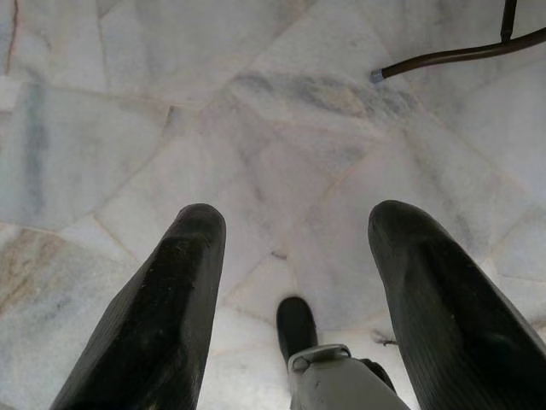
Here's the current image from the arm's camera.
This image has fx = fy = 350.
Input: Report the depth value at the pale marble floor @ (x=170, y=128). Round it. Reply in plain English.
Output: Seen from the camera, the pale marble floor @ (x=170, y=128) lies at a depth of 73 centimetres.
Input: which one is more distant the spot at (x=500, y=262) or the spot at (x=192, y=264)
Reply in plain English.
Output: When the spot at (x=500, y=262) and the spot at (x=192, y=264) are compared by camera distance, the farther is the spot at (x=500, y=262).
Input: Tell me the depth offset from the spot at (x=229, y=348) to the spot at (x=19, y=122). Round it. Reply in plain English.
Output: The distance from the camera to the spot at (x=19, y=122) exceeds that to the spot at (x=229, y=348) by 10 centimetres.
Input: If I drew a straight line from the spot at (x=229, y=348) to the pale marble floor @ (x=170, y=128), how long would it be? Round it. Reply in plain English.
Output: Between the spot at (x=229, y=348) and the pale marble floor @ (x=170, y=128), the distance is 46 centimetres.
